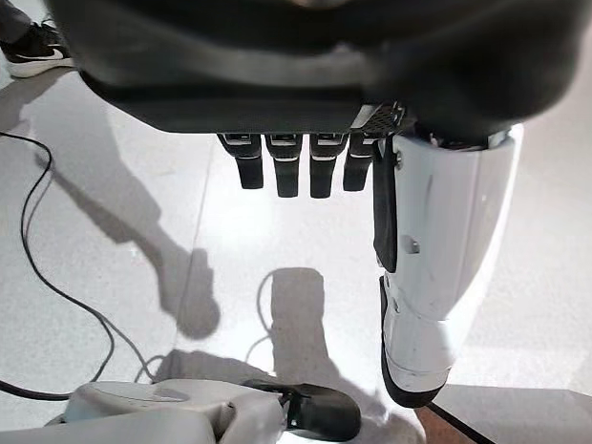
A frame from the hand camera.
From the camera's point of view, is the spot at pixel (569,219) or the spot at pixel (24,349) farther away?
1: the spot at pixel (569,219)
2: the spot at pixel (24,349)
1: the spot at pixel (569,219)
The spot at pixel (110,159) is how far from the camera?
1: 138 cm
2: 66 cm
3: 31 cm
2: 66 cm
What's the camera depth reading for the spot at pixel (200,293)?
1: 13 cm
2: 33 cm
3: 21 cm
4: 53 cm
4: 53 cm
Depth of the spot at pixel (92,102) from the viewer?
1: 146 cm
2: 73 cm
2: 73 cm
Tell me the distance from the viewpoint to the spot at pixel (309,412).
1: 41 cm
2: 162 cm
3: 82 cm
1: 41 cm
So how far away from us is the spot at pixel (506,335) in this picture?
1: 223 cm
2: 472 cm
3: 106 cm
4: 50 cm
4: 50 cm
